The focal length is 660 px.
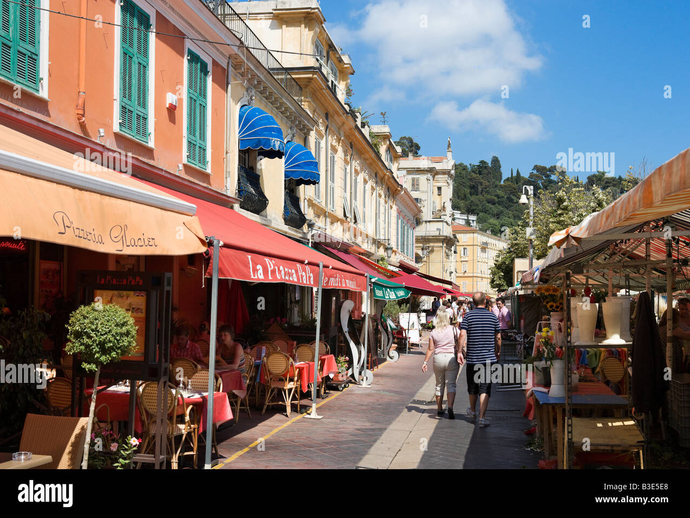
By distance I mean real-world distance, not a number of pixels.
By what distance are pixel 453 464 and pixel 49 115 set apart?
21.0 feet

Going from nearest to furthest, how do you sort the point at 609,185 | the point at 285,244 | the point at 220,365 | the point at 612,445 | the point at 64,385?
the point at 612,445 < the point at 64,385 < the point at 220,365 < the point at 285,244 < the point at 609,185

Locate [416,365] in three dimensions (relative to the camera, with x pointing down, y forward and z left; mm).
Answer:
(3197, 19663, -2142)

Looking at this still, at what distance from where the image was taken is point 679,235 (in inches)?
218

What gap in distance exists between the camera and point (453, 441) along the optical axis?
8668 millimetres

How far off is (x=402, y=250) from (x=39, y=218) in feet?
133

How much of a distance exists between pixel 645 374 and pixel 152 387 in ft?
14.8

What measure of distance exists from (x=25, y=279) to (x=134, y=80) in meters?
3.68

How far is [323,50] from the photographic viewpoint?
23.3 meters

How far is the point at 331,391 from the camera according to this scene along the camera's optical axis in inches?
534

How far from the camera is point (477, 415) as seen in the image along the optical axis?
1049 centimetres

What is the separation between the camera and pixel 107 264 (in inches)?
371

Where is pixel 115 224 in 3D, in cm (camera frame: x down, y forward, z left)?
(-25, 481, 169)

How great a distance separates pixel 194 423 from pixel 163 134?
19.3 ft

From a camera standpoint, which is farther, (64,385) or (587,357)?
(587,357)

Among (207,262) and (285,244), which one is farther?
(285,244)

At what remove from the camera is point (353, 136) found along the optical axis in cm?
2700

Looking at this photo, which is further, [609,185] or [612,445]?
[609,185]

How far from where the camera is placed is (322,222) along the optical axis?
2237 centimetres

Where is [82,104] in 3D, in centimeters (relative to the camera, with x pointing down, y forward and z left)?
(-205, 869, 349)

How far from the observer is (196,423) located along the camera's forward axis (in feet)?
22.8

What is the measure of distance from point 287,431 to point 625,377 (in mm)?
4587

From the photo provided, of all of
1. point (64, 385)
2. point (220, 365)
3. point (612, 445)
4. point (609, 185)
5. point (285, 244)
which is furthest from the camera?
point (609, 185)
